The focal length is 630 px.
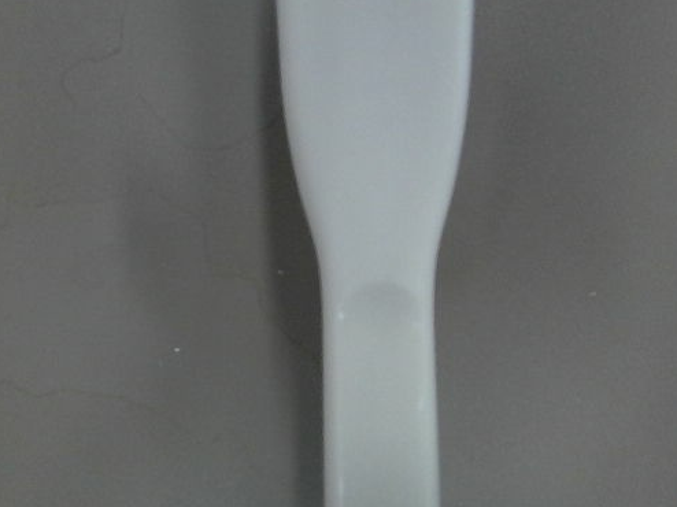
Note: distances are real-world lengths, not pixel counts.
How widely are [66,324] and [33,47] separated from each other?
9.8cm

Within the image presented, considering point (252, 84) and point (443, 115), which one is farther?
point (252, 84)

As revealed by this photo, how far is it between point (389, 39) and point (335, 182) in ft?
0.100

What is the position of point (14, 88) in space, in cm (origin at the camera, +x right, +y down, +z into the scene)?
(-11.2, -5.7, 21.8)

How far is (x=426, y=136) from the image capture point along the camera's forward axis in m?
0.129

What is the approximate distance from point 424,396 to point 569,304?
0.408ft

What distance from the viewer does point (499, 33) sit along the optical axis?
8.72 inches

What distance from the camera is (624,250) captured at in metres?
0.233

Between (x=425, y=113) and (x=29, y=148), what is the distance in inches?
6.18

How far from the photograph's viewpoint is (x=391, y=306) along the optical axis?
0.435ft

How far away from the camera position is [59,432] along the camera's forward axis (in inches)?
9.25

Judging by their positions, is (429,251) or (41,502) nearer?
(429,251)

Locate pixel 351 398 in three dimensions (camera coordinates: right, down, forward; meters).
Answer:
(0.003, 0.030, 0.131)

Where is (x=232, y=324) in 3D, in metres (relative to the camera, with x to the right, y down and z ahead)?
(-0.039, 0.026, 0.231)

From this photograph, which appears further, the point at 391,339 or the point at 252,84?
the point at 252,84

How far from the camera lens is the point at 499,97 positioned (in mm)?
224

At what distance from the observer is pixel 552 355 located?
23.7 cm

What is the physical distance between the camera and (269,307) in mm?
231

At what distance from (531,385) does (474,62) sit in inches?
4.71

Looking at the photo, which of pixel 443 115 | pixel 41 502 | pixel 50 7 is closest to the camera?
pixel 443 115

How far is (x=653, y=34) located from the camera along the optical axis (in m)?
0.223

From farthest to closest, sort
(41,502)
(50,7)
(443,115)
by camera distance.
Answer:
(41,502), (50,7), (443,115)

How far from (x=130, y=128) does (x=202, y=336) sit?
0.258 feet
